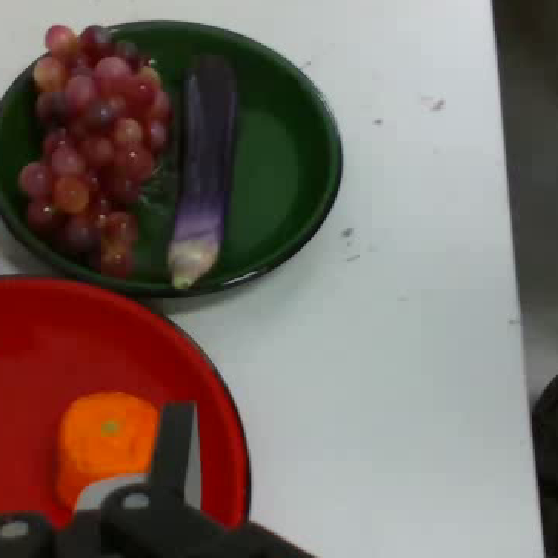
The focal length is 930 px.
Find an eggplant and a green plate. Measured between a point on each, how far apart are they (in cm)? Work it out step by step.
Eggplant: pixel (209, 82), depth ≈ 61.0 cm
Green plate: pixel (288, 145), depth ≈ 61.8 cm
Gap across the image ≈ 6.5 cm
Depth gap = 61.8 - 61.0 = 0.8 cm
Total distance = √(gap across the image² + depth gap²) = √(6.5² + 0.8²) = 6.5 cm
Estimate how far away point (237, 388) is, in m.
0.530
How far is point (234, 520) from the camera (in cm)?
46.1
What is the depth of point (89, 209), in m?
0.552
